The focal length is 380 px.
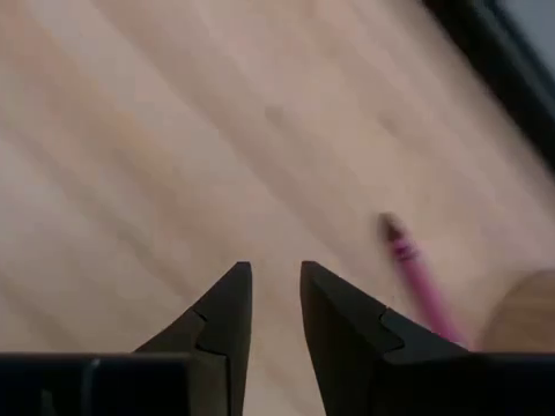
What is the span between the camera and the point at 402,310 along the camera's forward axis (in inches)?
6.88

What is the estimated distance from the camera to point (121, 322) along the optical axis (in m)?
0.127

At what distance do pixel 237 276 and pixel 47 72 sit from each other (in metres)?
0.103

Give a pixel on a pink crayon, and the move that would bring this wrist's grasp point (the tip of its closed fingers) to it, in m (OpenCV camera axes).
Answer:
[416,275], offset (0.063, 0.012, 0.071)

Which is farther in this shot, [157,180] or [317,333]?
[157,180]

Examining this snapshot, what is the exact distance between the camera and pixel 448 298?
186 millimetres

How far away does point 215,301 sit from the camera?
7.8 cm

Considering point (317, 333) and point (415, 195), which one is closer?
point (317, 333)

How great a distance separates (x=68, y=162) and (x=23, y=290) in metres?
0.046

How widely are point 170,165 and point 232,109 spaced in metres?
0.036

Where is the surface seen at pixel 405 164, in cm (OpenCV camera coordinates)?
(6.1, -2.1, 18.6)

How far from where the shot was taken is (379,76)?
0.186 m

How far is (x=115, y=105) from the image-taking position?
0.443ft

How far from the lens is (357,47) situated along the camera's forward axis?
0.183 metres

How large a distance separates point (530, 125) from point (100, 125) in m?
0.220

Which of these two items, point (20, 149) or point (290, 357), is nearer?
point (20, 149)

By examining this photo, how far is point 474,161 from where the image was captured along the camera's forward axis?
0.204m

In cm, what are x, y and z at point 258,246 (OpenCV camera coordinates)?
(-0.8, 1.6, 15.1)
